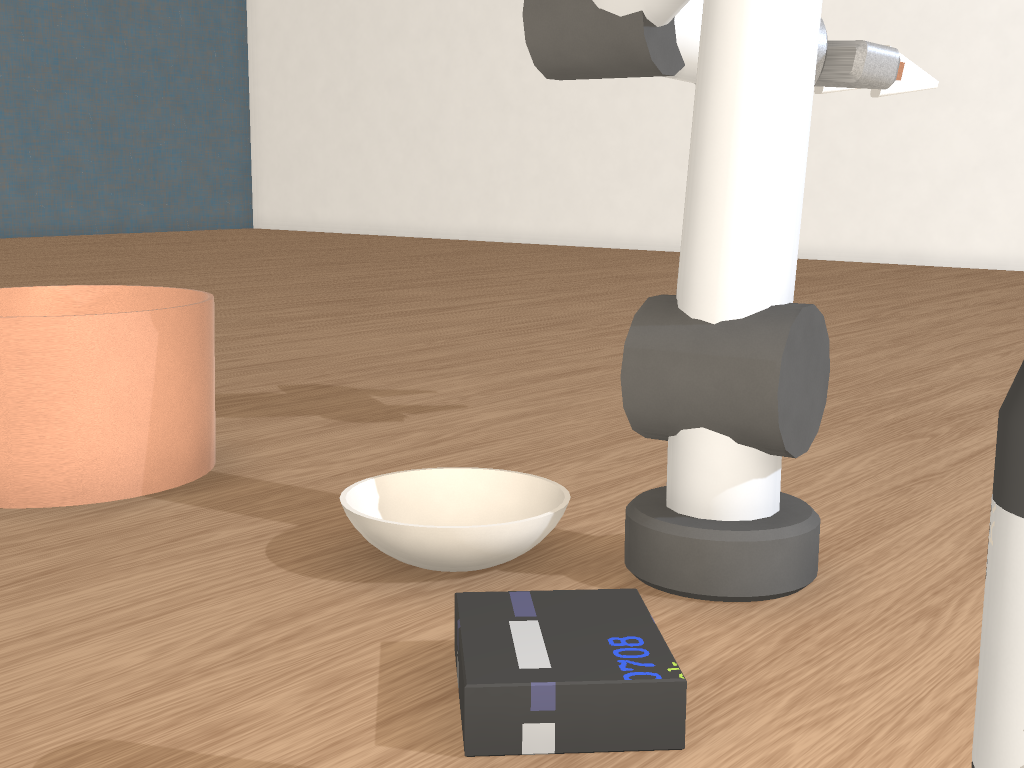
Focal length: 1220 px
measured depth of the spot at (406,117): 360 centimetres
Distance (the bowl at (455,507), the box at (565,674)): 27 centimetres
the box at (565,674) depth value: 43 centimetres
